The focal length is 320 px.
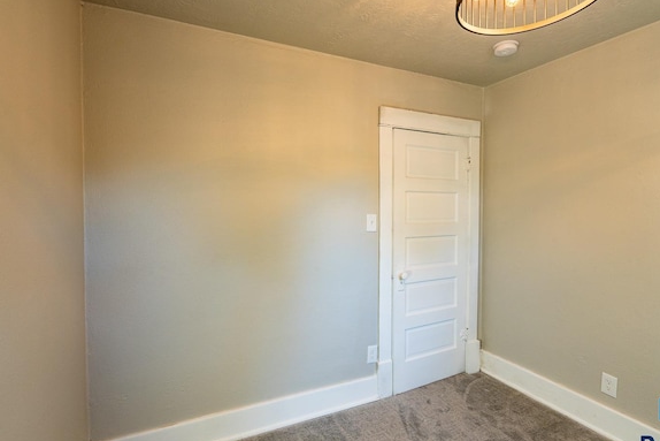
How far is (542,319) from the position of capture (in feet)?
7.26

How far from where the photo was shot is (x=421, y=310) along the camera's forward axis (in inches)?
95.4

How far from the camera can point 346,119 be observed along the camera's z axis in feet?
6.96

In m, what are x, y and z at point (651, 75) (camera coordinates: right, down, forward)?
(1.75, -0.79, 1.64)

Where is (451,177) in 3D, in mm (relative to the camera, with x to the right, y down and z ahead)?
(974, -342, 2490)

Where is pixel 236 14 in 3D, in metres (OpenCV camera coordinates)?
(-0.48, -1.07, 1.64)

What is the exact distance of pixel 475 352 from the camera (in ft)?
8.59

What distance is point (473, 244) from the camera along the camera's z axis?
8.50ft

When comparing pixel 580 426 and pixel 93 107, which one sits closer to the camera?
pixel 93 107

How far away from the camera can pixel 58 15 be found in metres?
1.28

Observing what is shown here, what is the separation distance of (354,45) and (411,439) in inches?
94.2

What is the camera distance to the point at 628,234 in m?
1.75

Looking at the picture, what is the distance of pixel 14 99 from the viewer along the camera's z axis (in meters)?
0.94

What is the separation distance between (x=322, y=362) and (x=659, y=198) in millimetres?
2150

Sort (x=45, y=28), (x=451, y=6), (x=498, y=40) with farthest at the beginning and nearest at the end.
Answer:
(x=498, y=40), (x=451, y=6), (x=45, y=28)

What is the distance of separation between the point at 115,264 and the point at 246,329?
0.78 m

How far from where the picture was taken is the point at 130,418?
1.72 m

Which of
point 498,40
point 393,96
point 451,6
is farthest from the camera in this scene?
point 393,96

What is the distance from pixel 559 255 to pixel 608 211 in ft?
1.33

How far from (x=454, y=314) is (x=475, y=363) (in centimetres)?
46

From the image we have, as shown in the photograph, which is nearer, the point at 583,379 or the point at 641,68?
the point at 641,68

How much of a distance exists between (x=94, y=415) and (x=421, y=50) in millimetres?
2731

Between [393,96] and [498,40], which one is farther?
[393,96]
